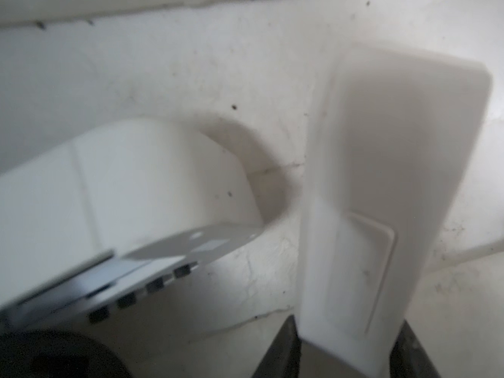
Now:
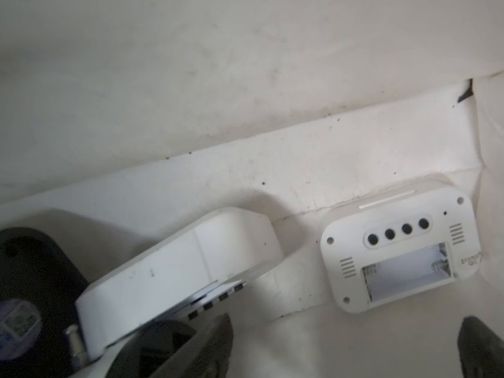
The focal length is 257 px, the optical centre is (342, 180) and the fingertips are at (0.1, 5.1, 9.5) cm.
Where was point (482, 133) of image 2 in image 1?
out of view
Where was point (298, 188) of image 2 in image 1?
[291, 122]
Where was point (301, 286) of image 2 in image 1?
[288, 273]
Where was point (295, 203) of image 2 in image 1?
[284, 148]
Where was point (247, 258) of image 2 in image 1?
[187, 211]
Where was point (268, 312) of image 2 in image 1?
[236, 312]
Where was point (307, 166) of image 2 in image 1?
[304, 87]
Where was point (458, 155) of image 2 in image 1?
out of view
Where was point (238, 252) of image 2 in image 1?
[169, 197]
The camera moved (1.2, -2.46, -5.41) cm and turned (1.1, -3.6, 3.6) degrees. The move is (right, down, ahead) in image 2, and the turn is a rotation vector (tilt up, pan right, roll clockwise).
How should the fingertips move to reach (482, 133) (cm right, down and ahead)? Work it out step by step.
In image 1: out of view, so can't triangulate
Estimated depth ≈ 15.3 cm
Right of the camera ≈ 8.3 cm
Down from the camera ≈ -2.6 cm
From the fingertips = (right, down, depth) − fingertips = (8.3, -2.6, 15.3) − (0.1, 5.1, 9.5) = (8.2, -7.7, 5.8) cm
Is that point where the fingertips would close? no
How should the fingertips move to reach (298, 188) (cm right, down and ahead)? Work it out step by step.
In image 1: (291, 122)
Lens distortion: small
With the camera's turn undone = (291, 122) rotated by (-1.1, 3.6, -3.6) degrees = (304, 131)
Shift in y = 131 − 188 = -57 px
Pixels from centre = 131 − 180 = -49 px
Depth = (focal length × move down − pixels from centre × move ahead) ÷ shift = (257 × (-2.46) − (-49) × (-5.41)) ÷ (-57) = (-632.22 − 265.09) ÷ (-57) = -897.31 ÷ (-57) = 15.7 cm
Right of the camera = (x − centre x) × depth ÷ focal length = (298 − 342) × 15.7 ÷ 257 = -2.7 cm
Down from the camera = (y − centre y) × depth ÷ focal length = (188 − 180) × 15.7 ÷ 257 = 0.5 cm
From the fingertips = (right, down, depth) − fingertips = (-2.7, 0.5, 15.7) − (0.1, 5.1, 9.5) = (-2.8, -4.6, 6.2) cm
Is that point where the fingertips would close? no
